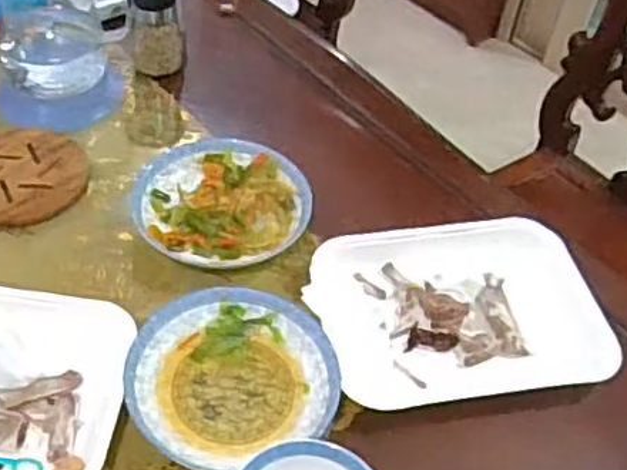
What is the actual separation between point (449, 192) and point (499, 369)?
22.2 cm

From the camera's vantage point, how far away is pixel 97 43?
0.979 metres

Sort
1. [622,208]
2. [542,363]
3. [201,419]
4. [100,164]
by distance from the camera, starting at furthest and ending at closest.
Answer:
1. [622,208]
2. [100,164]
3. [542,363]
4. [201,419]

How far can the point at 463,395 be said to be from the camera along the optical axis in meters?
0.739

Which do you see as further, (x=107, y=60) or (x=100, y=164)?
(x=107, y=60)

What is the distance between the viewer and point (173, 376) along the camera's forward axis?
2.330 feet

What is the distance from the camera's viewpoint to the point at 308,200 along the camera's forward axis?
849 mm

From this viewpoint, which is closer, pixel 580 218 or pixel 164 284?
pixel 164 284

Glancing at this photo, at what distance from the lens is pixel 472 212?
0.898m

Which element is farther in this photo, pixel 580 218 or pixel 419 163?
pixel 580 218

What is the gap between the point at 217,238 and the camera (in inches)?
32.32

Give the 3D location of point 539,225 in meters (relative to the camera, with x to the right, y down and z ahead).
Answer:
(0.220, -0.010, 0.843)

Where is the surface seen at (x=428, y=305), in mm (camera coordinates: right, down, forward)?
(105, 65, 790)

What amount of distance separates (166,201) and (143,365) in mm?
211

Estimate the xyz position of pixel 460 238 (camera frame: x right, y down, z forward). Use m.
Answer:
(0.143, 0.003, 0.830)

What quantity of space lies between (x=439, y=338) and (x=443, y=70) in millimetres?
1757

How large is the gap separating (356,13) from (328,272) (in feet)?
5.589

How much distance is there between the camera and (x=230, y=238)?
82.2cm

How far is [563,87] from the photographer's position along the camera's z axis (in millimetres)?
1455

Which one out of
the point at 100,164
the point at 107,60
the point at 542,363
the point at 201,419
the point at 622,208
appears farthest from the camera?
the point at 622,208

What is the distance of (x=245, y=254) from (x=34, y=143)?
11.67 inches

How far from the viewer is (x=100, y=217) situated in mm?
853

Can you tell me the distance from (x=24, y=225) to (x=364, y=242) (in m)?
0.348
